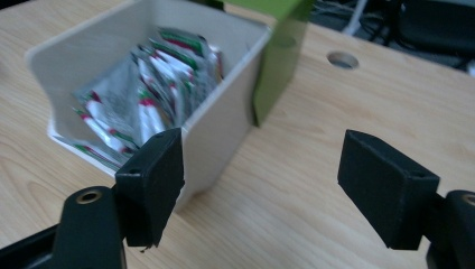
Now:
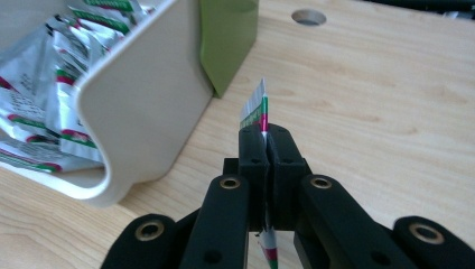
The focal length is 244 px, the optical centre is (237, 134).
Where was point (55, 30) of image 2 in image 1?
[139, 58]
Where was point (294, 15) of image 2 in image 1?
[330, 56]
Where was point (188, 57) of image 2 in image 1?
[245, 97]
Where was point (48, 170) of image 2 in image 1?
hidden
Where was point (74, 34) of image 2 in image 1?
[154, 64]
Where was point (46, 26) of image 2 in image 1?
[131, 53]
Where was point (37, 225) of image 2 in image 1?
hidden
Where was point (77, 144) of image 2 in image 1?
hidden
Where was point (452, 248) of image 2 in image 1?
on the gripper
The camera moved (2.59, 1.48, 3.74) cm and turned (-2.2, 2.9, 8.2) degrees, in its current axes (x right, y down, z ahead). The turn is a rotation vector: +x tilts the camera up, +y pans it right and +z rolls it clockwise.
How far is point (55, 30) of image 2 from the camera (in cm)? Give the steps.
Same point in image 1: (139, 58)
Lens distortion: small
Without the rotation = (139, 58) rotated by (2.2, -2.9, -8.2) degrees = (112, 62)
Shift in x = 112 − 55 = 57 px
Pixels from centre = 112 − 237 = -125 px
Depth = (focal length × move right − pixels from centre × move ahead) / shift = (244 × 2.59 − (-125) × 3.74) / 57 = (631.96 − (-467.5)) / 57 = 1099.46 / 57 = 19.3 cm
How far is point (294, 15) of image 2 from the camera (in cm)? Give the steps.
Same point in image 1: (330, 56)
Lens distortion: small
Without the rotation = (330, 56) rotated by (2.2, -2.9, -8.2) degrees = (305, 35)
Shift in y = 35 − 15 = 20 px
Pixels from centre = 35 − 134 = -99 px
Depth = (focal length × move down − pixels from centre × move ahead) / shift = (244 × 1.48 − (-99) × 3.74) / 20 = (361.12 − (-370.26)) / 20 = 731.38 / 20 = 36.6 cm
